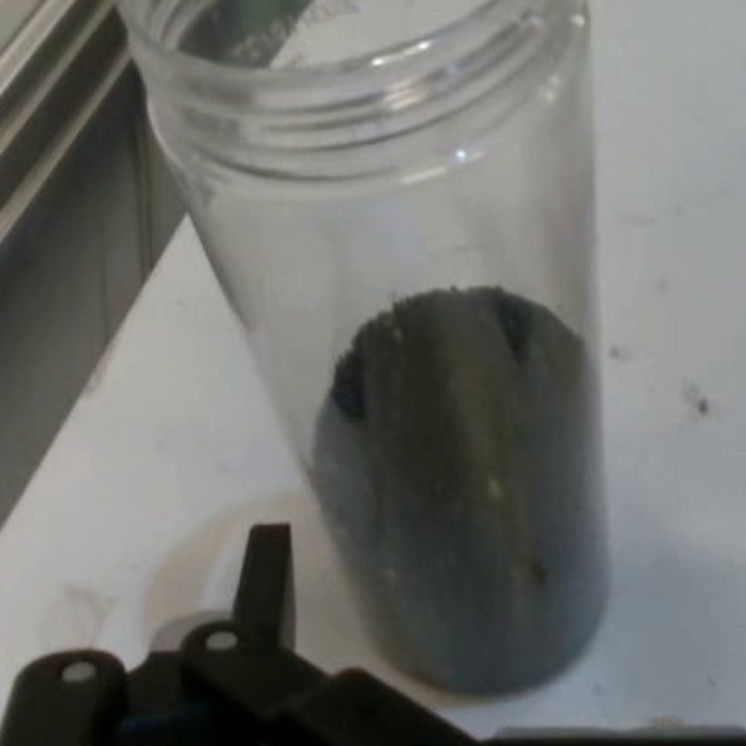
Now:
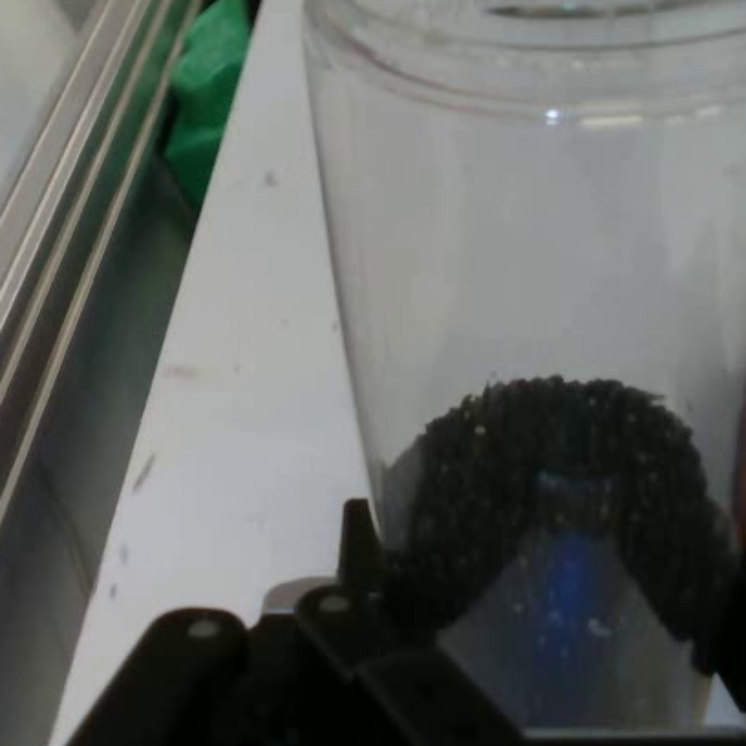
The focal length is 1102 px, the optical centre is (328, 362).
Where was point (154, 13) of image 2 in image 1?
out of view
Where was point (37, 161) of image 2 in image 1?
out of view
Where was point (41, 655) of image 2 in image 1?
[86, 261]
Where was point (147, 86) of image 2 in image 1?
out of view
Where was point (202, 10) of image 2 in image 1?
out of view
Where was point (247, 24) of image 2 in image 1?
out of view
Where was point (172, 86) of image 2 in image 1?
out of view
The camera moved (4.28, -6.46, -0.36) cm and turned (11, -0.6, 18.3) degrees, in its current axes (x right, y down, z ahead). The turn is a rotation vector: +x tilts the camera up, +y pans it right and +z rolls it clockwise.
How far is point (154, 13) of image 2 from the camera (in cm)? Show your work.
In image 1: out of view, so can't triangulate
Depth by eye ≈ 87.5 cm
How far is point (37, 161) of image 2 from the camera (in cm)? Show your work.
In image 1: out of view, so can't triangulate
Depth by eye ≈ 73.9 cm
